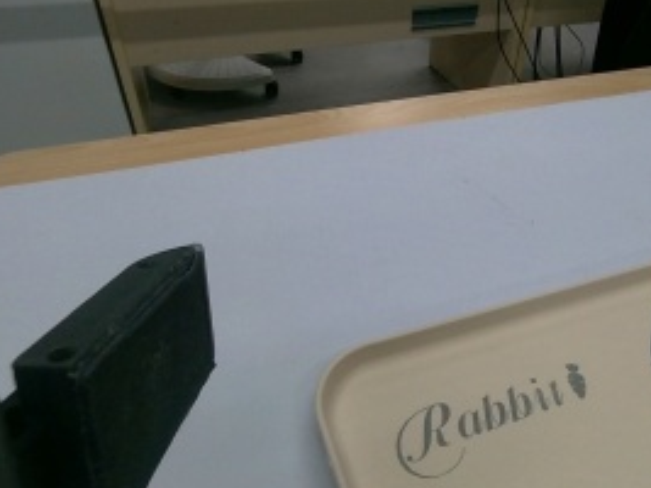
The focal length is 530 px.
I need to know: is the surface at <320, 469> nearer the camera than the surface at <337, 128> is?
Yes.
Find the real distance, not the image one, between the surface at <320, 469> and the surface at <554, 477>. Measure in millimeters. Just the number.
96
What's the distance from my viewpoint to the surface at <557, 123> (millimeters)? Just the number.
458
